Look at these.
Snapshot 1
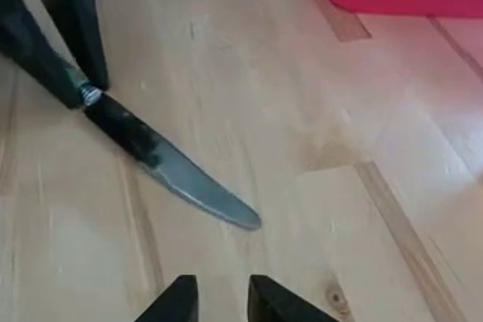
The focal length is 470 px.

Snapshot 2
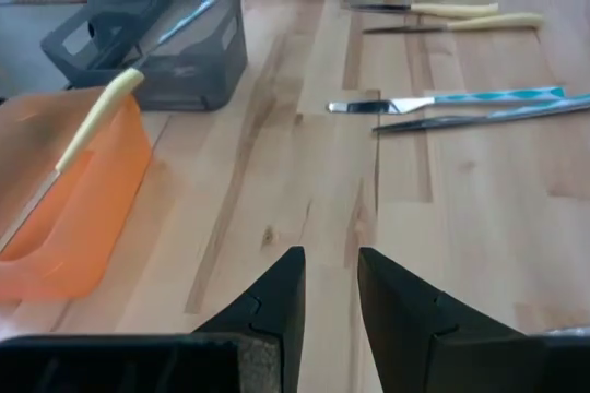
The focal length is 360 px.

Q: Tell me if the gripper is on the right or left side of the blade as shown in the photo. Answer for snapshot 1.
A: right
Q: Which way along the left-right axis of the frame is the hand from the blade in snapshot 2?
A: left
